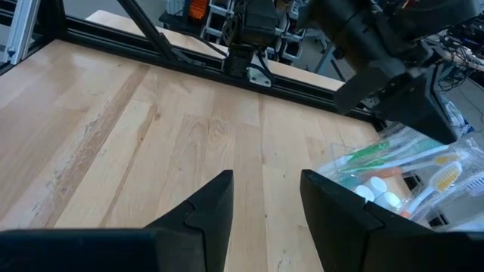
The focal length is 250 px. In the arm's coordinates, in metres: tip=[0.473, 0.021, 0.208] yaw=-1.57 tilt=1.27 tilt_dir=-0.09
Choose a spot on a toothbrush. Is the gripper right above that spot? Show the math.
Toothbrush: pixel (444, 177)
Spot straight below the gripper: below the image
Error right in the image: about 0.196 m
Error up in the image: about 0.082 m
Image right, in the arm's axes = (cos(yaw), sin(yaw)) = (cos(-1.57), sin(-1.57)) = (0.001, -1.000)
Image up, in the arm's axes = (-sin(yaw), cos(yaw)) = (1.000, 0.001)
Move = error right * image right + error up * image up = 0.196 * (0.001, -1.000) + 0.082 * (1.000, 0.001) = (0.082, -0.196) m
New position = tip + move = (0.473, 0.021) + (0.082, -0.196) = (0.555, -0.175) m
Length of the move = sqrt(0.082^2 + (-0.196)^2) = 0.212 m
Lined up (within 0.02 m)? 0.212 >= 0.02, so no
